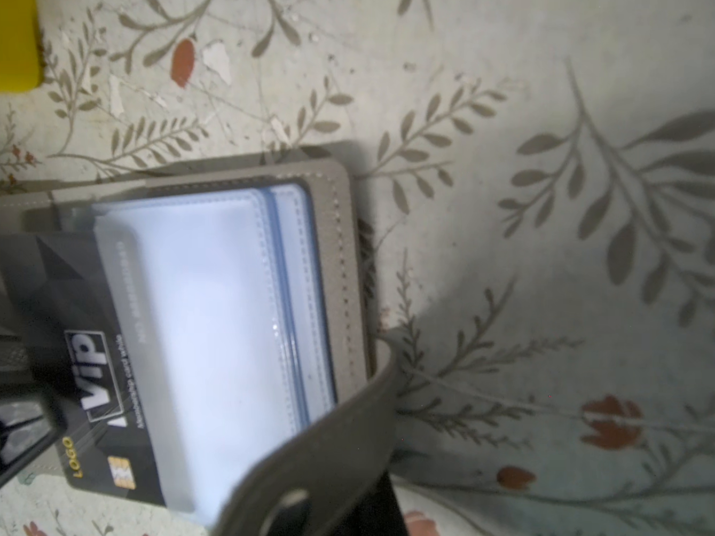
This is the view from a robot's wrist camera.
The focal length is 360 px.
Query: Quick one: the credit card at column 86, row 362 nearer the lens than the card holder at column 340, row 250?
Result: no
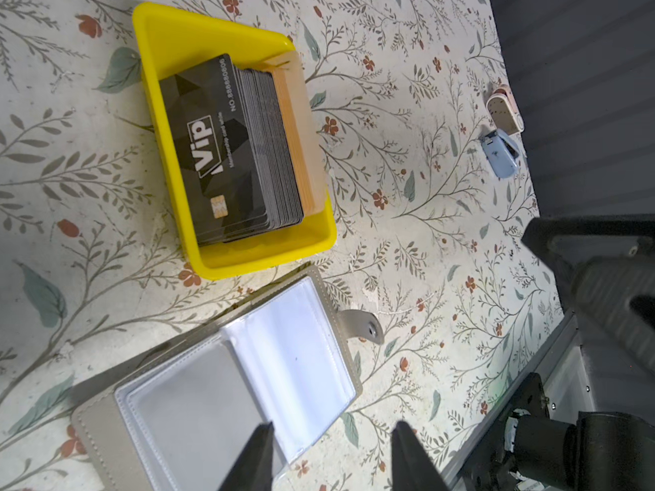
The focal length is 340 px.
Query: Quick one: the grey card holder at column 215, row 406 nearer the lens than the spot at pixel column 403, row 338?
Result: yes
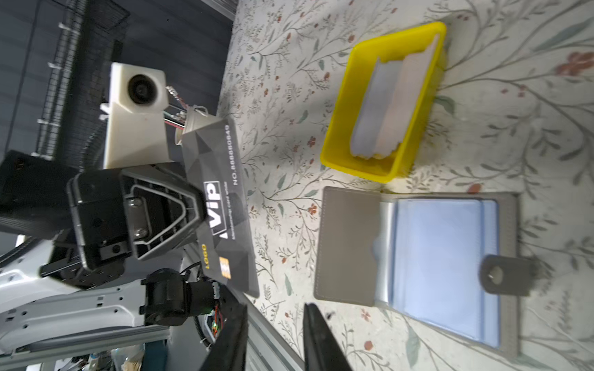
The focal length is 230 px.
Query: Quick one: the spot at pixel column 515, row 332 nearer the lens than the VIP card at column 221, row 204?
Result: no
